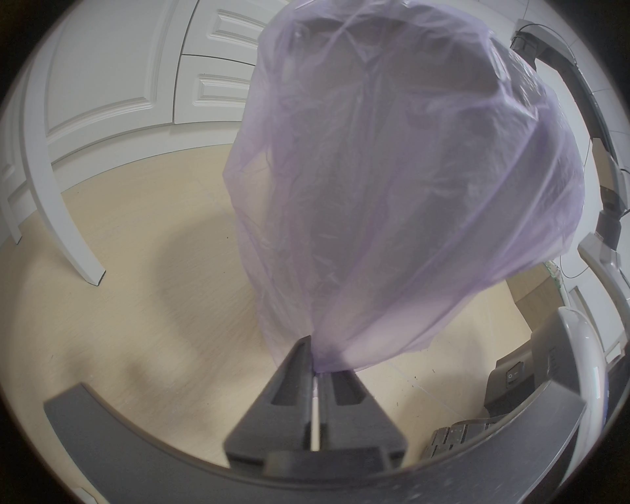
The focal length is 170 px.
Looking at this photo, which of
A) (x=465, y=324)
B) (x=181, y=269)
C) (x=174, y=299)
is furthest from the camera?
(x=465, y=324)

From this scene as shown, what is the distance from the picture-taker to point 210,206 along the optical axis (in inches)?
10.80

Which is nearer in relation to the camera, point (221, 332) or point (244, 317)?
point (221, 332)

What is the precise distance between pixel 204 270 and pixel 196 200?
16.0 centimetres

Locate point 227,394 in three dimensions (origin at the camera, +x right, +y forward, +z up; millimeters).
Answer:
(-84, 123, -136)

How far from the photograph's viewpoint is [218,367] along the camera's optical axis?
136 millimetres

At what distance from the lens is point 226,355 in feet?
0.481

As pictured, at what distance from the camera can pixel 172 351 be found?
12.5 centimetres

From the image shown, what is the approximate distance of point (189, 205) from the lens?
25.7cm

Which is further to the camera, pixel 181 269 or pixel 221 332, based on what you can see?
pixel 181 269

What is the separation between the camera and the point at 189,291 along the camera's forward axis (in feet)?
0.564

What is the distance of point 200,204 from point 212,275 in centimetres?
15.6

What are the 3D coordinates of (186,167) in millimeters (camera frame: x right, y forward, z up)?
(-312, 326, 207)

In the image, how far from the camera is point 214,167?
0.362 m

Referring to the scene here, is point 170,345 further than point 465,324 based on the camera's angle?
No

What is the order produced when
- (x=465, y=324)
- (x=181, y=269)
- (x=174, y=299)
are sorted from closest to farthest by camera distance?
(x=174, y=299)
(x=181, y=269)
(x=465, y=324)

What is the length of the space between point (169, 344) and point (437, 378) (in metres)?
0.382

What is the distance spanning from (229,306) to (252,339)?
0.048 metres

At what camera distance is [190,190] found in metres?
0.282

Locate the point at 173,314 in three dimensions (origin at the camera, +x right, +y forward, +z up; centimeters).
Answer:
(-15.6, 14.8, -6.8)

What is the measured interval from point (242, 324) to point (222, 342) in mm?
30

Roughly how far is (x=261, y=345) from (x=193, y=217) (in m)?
0.229

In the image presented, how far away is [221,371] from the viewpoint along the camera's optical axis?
0.443ft
